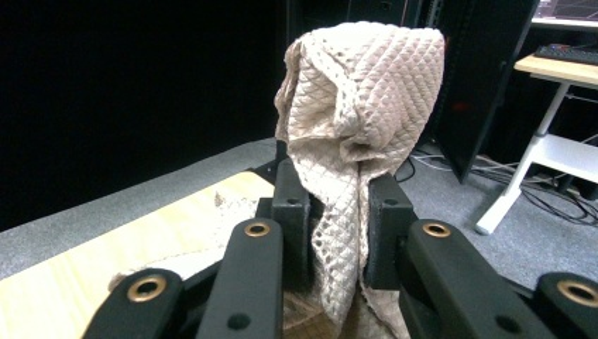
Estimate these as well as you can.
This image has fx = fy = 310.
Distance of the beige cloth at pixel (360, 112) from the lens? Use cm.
That's 7.6 cm.
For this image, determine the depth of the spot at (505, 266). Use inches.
Roughly 47.9 in from the viewpoint.
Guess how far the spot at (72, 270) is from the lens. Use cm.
I'd estimate 43.6 cm.
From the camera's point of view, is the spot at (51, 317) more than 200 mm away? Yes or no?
Yes
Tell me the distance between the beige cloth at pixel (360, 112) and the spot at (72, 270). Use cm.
My estimate is 51.9 cm.
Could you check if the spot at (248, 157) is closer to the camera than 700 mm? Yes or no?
No
